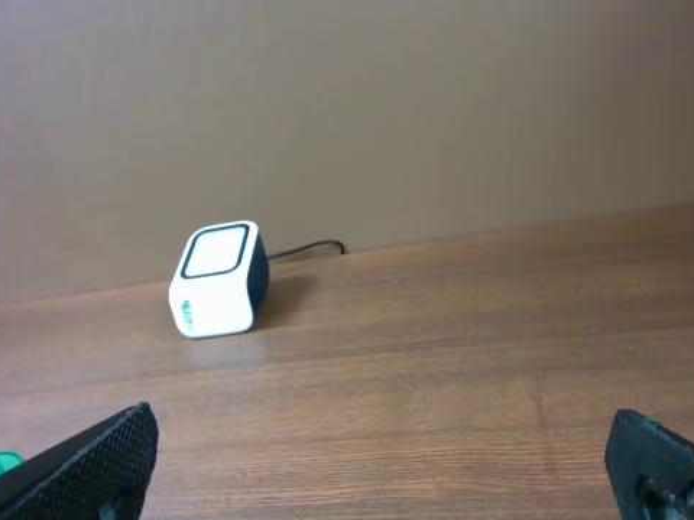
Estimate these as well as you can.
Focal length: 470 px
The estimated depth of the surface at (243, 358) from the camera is 0.471 m.
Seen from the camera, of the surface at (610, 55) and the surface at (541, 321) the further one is the surface at (610, 55).
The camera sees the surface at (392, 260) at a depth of 0.592 m.
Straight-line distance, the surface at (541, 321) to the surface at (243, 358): 0.286 m.
